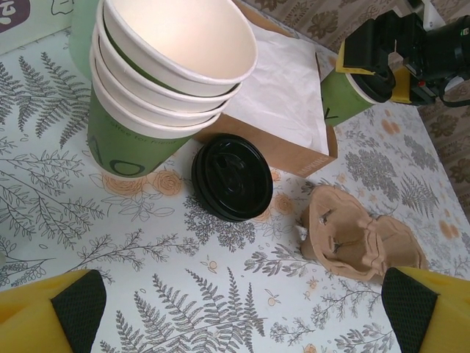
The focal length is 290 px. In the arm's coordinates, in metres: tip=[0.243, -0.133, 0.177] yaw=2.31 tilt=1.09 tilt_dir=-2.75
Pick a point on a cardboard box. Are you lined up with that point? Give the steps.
Cardboard box: at (286, 156)
Going straight down, the gripper lands at: (123, 318)
Error right in the image ≈ 0.150 m
Error up in the image ≈ 0.178 m
Image right, in the arm's axes = (cos(yaw), sin(yaw)) = (cos(2.31), sin(2.31)) = (-0.674, 0.739)
Image up, in the arm's axes = (-sin(yaw), cos(yaw)) = (-0.739, -0.674)
Move = error right * image right + error up * image up = 0.150 * (-0.674, 0.739) + 0.178 * (-0.739, -0.674) = (-0.233, -0.009) m
Target = tip + move = (0.243, -0.133) + (-0.233, -0.009) = (0.010, -0.142) m
Length of the move = sqrt((-0.233)^2 + (-0.009)^2) = 0.233 m
Lined up (within 0.02 m)? 0.233 >= 0.02, so no
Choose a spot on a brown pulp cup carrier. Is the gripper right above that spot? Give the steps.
Brown pulp cup carrier: at (356, 246)
Going straight down, the gripper lands at: (123, 318)
Error right in the image ≈ 0.254 m
Error up in the image ≈ 0.084 m
Image right, in the arm's axes = (cos(yaw), sin(yaw)) = (cos(2.31), sin(2.31)) = (-0.674, 0.739)
Image up, in the arm's axes = (-sin(yaw), cos(yaw)) = (-0.739, -0.674)
Move = error right * image right + error up * image up = 0.254 * (-0.674, 0.739) + 0.084 * (-0.739, -0.674) = (-0.233, 0.131) m
Target = tip + move = (0.243, -0.133) + (-0.233, 0.131) = (0.010, -0.002) m
Length of the move = sqrt((-0.233)^2 + 0.131^2) = 0.267 m
Lined up (within 0.02 m)? 0.267 >= 0.02, so no
